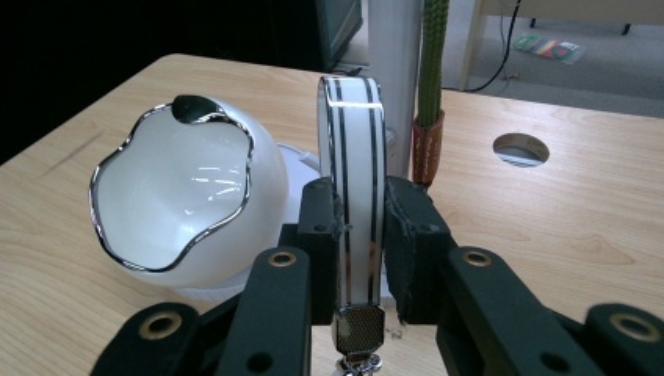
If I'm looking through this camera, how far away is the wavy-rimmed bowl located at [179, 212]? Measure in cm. 28.4 centimetres
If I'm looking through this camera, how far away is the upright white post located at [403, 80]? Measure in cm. 12.9 centimetres
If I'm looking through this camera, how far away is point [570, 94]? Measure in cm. 136.5 centimetres
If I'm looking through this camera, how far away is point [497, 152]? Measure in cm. 34.1 centimetres
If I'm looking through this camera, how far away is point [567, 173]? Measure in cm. 30.1 centimetres
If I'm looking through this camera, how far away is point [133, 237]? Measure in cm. 25.0 centimetres
